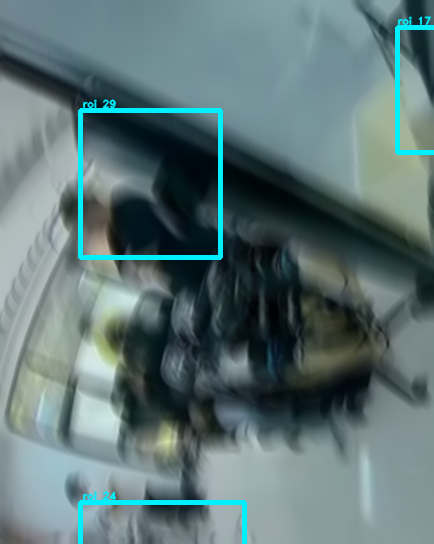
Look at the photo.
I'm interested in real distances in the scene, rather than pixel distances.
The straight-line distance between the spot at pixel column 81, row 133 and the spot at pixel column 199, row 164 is 6cm.
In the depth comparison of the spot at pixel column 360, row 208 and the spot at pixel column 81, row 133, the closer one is the spot at pixel column 81, row 133.
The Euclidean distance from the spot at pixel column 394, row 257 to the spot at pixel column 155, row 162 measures 15cm.
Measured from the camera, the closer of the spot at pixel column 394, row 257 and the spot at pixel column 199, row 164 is the spot at pixel column 199, row 164.
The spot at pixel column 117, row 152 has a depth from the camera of 11cm.
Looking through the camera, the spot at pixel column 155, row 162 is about 11cm away.
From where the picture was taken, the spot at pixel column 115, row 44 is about 13cm away.
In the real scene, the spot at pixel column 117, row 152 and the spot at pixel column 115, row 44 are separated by 9cm, point to point.
